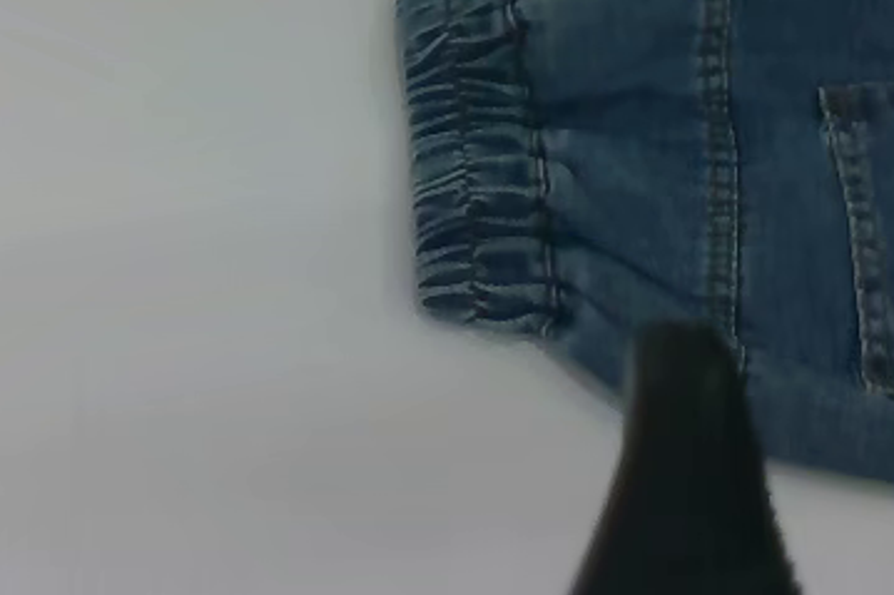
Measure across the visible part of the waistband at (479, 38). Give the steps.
Actual span ≈ 4.2 cm
Edge pixels: (401, 48), (522, 34)
Span in pixels = √((522 − 401)² + (48 − 34)²) = 122 px
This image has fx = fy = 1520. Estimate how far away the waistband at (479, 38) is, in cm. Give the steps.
Distance from the camera = focal length × actual span / span in pixels = 1520 × 4.2 / 122 = 52.3 cm
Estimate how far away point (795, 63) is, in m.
0.519
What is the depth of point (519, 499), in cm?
44.5
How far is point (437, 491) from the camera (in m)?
0.447
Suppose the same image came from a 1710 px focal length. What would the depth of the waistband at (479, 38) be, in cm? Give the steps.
Distance from the camera = focal length × actual span / span in pixels = 1710 × 4.2 / 122 = 58.9 cm
